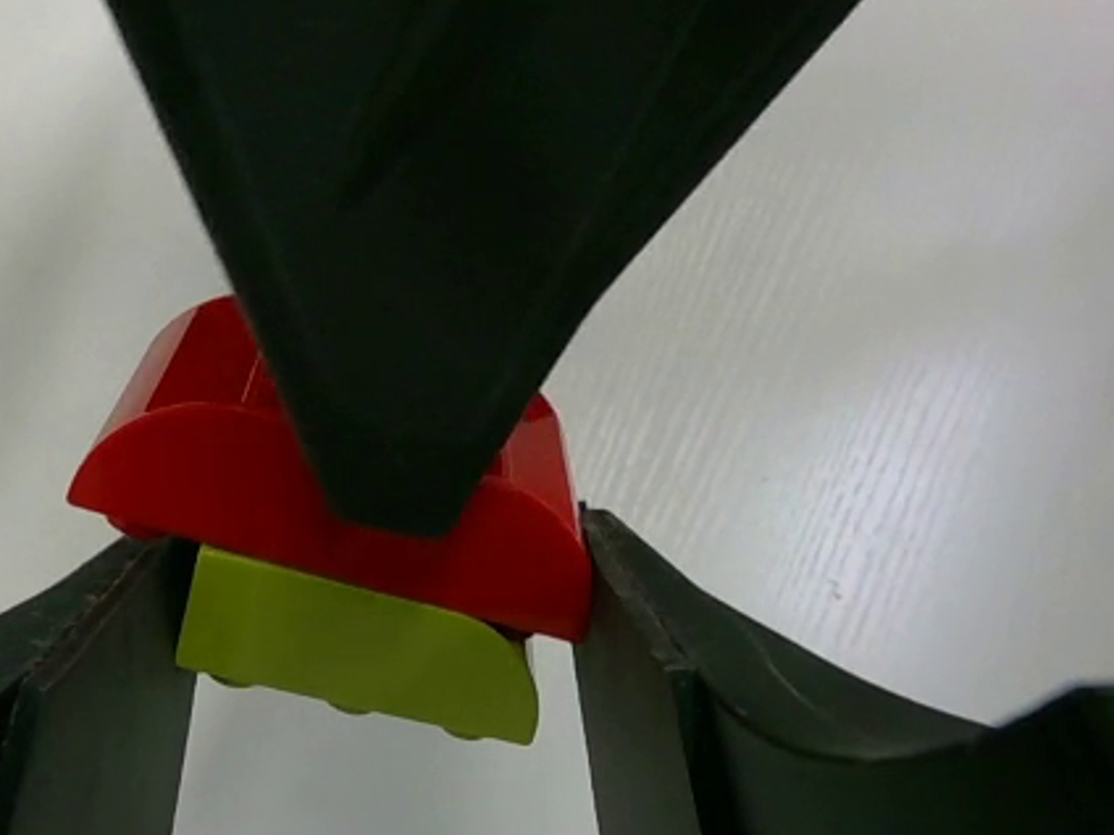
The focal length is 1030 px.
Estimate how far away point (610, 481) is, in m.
0.302
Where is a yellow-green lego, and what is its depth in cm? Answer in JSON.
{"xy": [274, 626], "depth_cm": 12.6}
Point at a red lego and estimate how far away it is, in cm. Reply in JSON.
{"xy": [198, 455], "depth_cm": 11.7}
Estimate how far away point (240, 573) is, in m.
0.124
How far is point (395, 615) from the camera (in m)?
0.126
